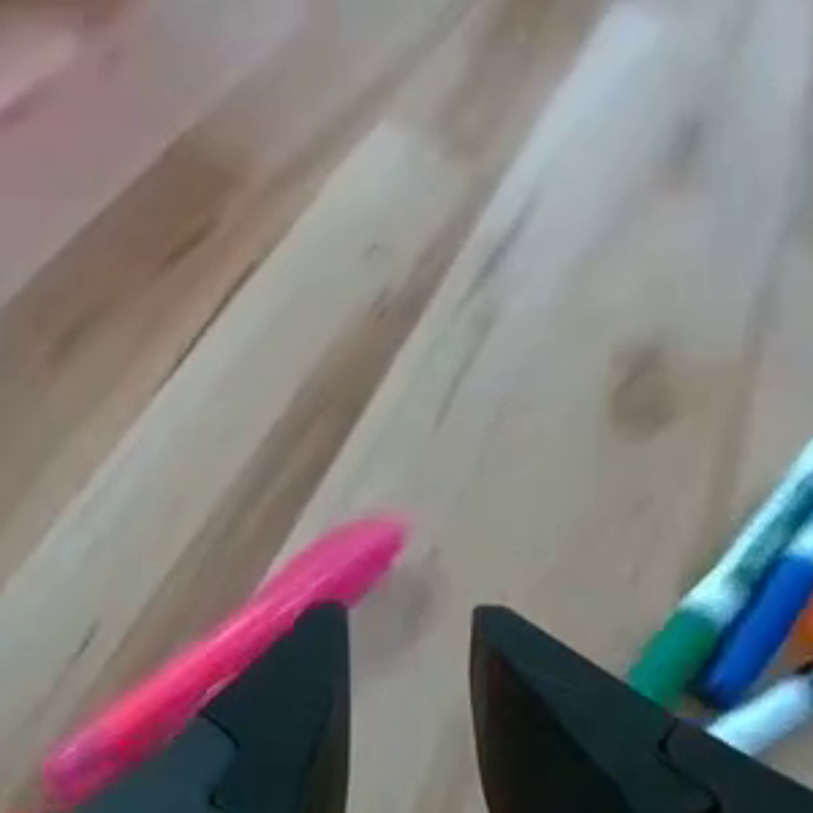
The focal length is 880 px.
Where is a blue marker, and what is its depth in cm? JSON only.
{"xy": [800, 572], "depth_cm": 21.3}
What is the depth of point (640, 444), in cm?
23.7
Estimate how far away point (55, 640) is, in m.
0.174
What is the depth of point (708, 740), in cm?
7.2
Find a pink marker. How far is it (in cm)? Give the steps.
Pixel: (333, 572)
Endpoints: (44, 789), (403, 520)
Apparent size = sqrt((403 - 44)^2 + (789 - 520)^2) = 449 px
Actual size: about 9.1 cm
Depth = focal length * actual size / apparent size = 880 * 9.1 / 449 = 17.8 cm
